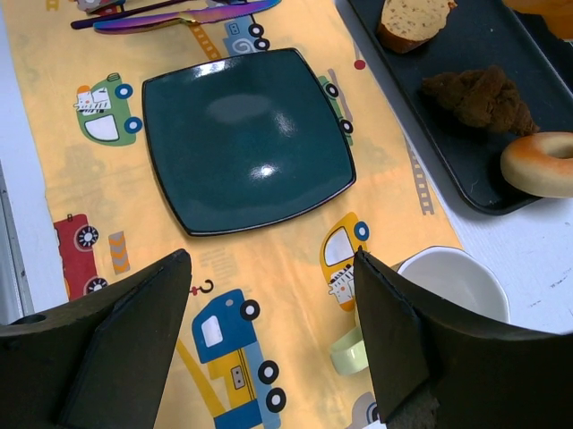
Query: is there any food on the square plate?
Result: No, it's empty
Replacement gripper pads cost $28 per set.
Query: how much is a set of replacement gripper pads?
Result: A set of replacement gripper pads costs $28.
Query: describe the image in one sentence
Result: A dark square plate sits on a yellow vehicle-print mat, with a cup beside it, a black tray of baked goods at the upper right and shiny purple cutlery at the top left.
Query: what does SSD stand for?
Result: Solid-state drive
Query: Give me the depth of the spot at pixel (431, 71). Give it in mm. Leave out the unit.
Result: 413
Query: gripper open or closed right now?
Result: Open
